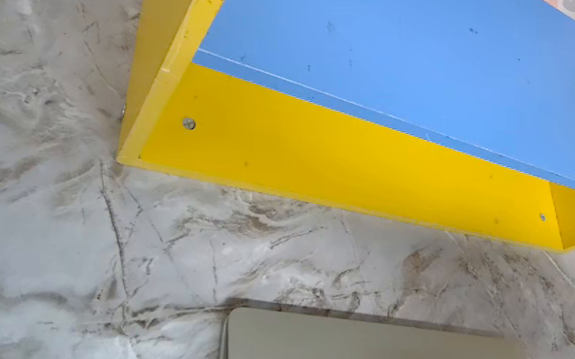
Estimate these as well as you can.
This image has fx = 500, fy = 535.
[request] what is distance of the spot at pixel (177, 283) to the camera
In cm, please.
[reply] 36.9 cm.
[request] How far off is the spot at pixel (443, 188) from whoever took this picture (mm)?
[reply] 503 mm.
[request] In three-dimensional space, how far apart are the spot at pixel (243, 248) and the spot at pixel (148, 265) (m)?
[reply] 0.068 m.
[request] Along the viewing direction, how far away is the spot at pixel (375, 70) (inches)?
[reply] 12.7 in.
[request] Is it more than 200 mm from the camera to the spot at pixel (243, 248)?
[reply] Yes.
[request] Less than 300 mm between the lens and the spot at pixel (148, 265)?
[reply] No.
